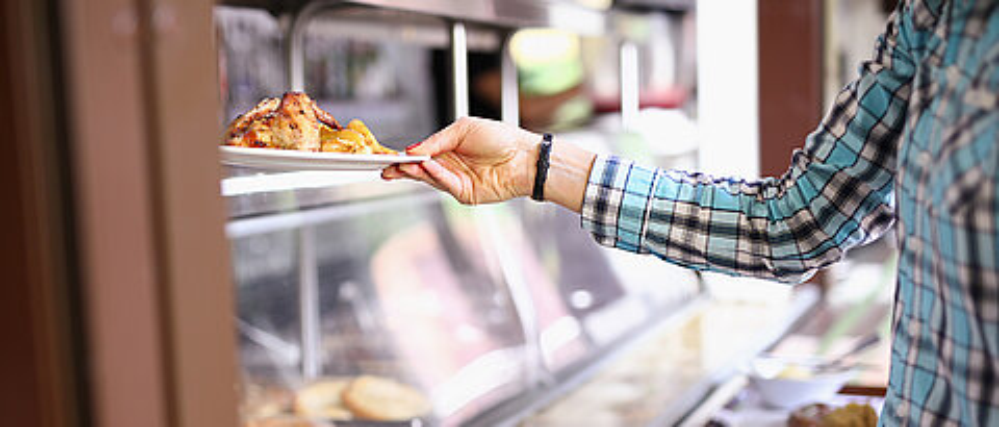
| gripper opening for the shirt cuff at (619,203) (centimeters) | 9.7 |
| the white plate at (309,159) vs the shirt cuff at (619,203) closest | white plate |
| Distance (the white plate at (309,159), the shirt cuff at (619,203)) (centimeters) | 40.7 |
